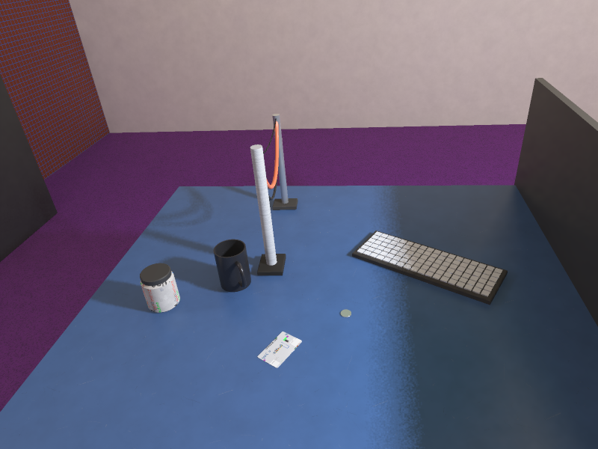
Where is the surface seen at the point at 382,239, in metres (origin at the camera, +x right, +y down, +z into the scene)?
(0.228, 0.042, 1.224)

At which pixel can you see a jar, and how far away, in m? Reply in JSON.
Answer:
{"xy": [159, 287], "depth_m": 1.022}

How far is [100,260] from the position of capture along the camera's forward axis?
257.4 centimetres

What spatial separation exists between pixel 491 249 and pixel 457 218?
17.0 centimetres

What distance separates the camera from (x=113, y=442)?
0.785 metres

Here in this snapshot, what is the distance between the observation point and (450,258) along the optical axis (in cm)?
113.4

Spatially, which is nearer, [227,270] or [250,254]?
[227,270]

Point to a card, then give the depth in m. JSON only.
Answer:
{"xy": [279, 349], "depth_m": 0.937}

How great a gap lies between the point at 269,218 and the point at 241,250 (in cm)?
10.9

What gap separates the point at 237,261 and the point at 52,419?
0.475 metres

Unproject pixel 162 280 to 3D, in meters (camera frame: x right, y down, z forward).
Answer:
(-0.311, 0.127, 1.021)

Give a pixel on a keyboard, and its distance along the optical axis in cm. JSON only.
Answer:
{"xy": [433, 266], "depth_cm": 111.0}

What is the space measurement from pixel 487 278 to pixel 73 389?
0.931 meters

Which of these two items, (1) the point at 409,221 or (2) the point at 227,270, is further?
(1) the point at 409,221

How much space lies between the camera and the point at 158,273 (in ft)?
3.396

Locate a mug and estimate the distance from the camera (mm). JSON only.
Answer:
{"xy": [232, 265], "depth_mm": 1067}

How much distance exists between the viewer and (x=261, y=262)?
1.181 metres

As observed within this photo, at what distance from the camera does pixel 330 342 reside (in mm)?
945

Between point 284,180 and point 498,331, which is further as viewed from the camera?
point 284,180

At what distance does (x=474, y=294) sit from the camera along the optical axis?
3.333 ft

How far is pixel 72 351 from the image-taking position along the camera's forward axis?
3.212 feet
